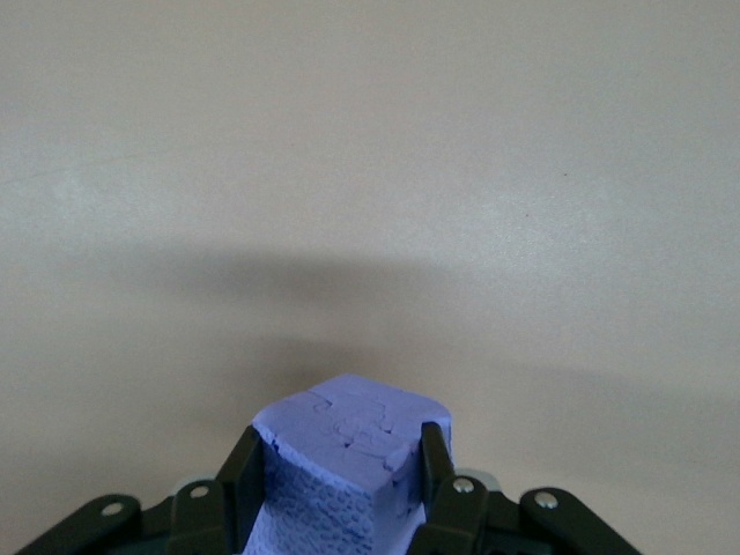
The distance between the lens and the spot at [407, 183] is 30.7 centimetres.
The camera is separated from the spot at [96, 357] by 33.6 centimetres.
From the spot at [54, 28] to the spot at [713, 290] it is 49.8 centimetres.
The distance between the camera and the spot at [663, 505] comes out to 30.1 centimetres.
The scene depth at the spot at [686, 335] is 29.4 centimetres.
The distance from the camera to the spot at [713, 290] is 29.1 centimetres.
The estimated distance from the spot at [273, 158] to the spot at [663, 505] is 35.9 centimetres.
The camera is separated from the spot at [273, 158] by 31.6 centimetres.
